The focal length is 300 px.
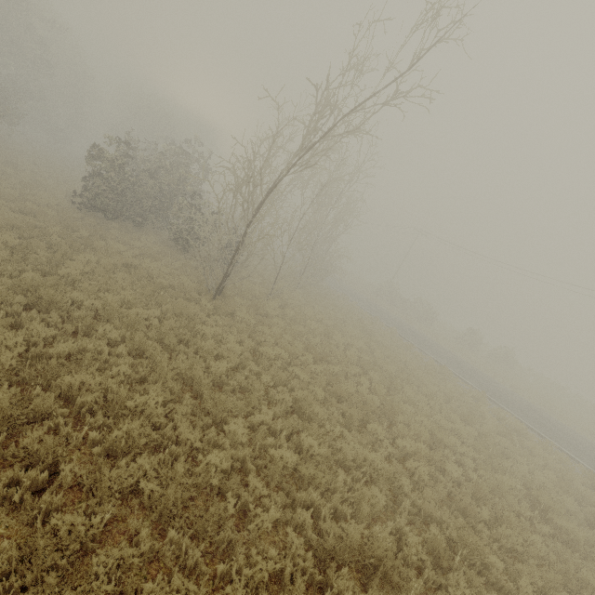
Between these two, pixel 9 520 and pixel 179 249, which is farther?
pixel 179 249

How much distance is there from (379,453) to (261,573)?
4510mm

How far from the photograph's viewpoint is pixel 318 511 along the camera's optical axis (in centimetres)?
564

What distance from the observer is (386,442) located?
8.52m

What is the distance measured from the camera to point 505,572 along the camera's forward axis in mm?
6488

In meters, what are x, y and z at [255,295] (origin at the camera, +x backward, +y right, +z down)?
(-17.09, -2.43, -0.13)

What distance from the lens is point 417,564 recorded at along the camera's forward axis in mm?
5711

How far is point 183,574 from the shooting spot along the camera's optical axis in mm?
4004

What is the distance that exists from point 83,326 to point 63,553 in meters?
5.20

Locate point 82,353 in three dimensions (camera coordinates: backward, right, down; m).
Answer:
(-6.94, -5.02, 1.31)

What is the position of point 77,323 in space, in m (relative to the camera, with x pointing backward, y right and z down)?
(-7.48, -5.53, 0.67)

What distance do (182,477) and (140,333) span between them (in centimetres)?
499

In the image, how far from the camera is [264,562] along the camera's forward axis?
160 inches

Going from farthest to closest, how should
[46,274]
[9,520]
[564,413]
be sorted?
[564,413]
[46,274]
[9,520]

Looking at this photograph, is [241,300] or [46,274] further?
[241,300]

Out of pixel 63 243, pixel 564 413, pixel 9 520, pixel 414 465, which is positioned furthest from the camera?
pixel 564 413

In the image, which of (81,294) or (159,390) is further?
(81,294)
